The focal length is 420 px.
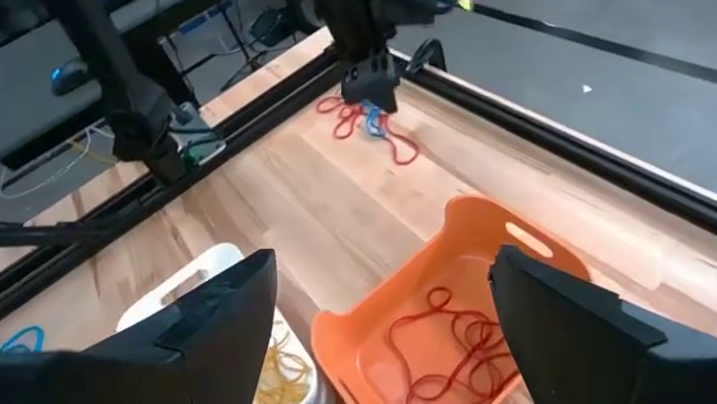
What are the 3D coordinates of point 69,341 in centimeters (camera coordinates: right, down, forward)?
(-35.9, 17.3, 50.9)

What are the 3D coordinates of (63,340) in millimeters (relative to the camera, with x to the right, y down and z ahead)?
(-370, 173, 514)

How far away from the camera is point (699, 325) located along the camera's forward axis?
347 millimetres

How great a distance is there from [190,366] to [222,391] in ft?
0.050

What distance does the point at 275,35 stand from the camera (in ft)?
8.481

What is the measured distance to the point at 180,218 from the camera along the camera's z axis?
596 millimetres

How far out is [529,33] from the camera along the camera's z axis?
6.781ft

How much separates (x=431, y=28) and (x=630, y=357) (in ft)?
8.227

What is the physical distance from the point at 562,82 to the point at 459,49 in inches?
22.48

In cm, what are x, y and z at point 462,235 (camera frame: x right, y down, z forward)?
(10.3, 3.3, 41.7)

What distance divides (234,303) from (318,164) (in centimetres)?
51.9

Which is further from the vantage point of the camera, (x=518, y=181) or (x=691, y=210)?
(x=518, y=181)

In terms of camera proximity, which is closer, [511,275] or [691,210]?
[511,275]

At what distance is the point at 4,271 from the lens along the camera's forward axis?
1.947 ft

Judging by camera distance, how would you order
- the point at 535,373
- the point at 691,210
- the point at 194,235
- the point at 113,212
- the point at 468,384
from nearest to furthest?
the point at 535,373, the point at 468,384, the point at 691,210, the point at 194,235, the point at 113,212

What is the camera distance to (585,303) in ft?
0.243

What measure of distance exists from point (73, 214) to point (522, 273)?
2.494ft

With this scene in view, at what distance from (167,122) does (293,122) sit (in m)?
0.189

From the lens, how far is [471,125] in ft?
1.829

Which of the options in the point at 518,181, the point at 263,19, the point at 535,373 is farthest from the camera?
the point at 263,19

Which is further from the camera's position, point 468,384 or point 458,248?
point 458,248

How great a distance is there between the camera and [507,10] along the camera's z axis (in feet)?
7.354

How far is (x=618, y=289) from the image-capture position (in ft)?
1.250
